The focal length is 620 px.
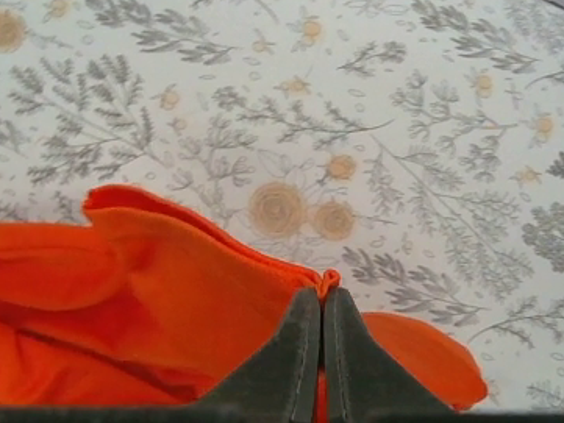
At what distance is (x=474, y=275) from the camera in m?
0.438

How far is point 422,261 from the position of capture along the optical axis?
1.431 ft

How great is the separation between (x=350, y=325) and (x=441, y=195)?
0.351m

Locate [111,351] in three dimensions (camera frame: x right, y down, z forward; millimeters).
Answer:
(-98, 81, 361)

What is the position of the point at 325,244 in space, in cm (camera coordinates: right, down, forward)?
(3.1, 2.3, 43.1)

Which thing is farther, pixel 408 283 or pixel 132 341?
pixel 408 283

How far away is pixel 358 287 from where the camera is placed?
0.428m

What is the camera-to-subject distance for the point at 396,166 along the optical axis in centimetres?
44.6

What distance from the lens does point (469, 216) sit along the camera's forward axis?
0.446 m

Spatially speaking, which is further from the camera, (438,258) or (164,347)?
(438,258)

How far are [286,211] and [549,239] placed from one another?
0.200m

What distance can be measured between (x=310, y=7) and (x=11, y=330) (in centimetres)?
29.9

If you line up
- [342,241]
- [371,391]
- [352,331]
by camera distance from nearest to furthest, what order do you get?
[371,391] → [352,331] → [342,241]

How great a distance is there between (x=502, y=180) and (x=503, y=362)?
135 millimetres

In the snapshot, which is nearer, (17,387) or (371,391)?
(371,391)

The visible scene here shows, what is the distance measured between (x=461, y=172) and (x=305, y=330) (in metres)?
0.367

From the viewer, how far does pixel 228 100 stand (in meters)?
0.441

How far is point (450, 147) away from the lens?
1.487ft

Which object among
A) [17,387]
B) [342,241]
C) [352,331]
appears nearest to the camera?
[352,331]

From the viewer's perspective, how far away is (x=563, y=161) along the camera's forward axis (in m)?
0.461

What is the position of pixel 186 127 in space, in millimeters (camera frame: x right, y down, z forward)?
(-65, -58, 434)

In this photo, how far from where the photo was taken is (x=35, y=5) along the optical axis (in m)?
0.438

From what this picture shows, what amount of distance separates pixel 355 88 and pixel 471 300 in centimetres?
17.7
